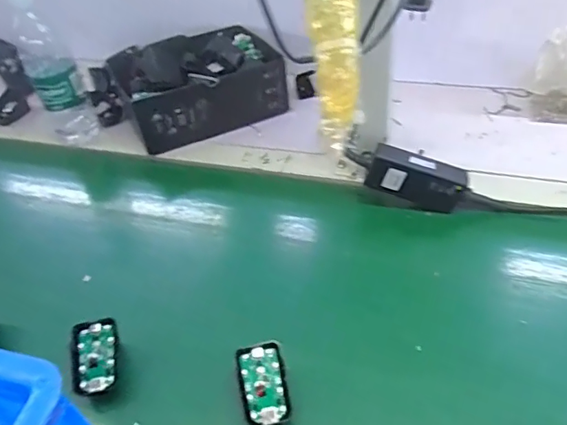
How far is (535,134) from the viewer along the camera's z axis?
2.319 ft

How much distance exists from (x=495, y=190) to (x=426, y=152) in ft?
0.410

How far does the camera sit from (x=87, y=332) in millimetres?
487

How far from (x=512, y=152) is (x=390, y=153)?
0.658 feet

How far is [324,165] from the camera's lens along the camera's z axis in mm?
695

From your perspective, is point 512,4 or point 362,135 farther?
point 512,4

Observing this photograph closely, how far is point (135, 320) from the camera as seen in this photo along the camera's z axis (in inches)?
31.15

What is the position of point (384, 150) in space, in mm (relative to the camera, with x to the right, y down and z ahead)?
(121, -74, 600)

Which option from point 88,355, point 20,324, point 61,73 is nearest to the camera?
point 88,355

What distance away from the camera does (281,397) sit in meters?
0.436

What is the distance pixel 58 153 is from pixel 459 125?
65.5cm

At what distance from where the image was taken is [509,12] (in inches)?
29.04

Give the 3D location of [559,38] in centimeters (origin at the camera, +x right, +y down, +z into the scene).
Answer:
(36.2, -22.8, 65.4)

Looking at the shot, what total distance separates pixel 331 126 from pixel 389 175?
44.3 centimetres

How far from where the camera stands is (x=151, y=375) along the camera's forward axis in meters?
0.791

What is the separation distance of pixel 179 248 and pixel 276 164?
8.51 inches

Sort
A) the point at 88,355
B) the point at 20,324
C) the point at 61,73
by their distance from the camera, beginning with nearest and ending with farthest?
the point at 88,355
the point at 20,324
the point at 61,73

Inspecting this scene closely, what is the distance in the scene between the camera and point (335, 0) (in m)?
0.157

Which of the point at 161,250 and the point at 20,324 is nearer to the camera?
the point at 20,324

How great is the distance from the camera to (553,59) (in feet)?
2.199

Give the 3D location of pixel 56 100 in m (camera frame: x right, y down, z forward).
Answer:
(-0.346, -0.171, 0.770)

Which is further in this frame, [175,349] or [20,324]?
[175,349]

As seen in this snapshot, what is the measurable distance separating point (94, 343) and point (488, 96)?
67.5 cm
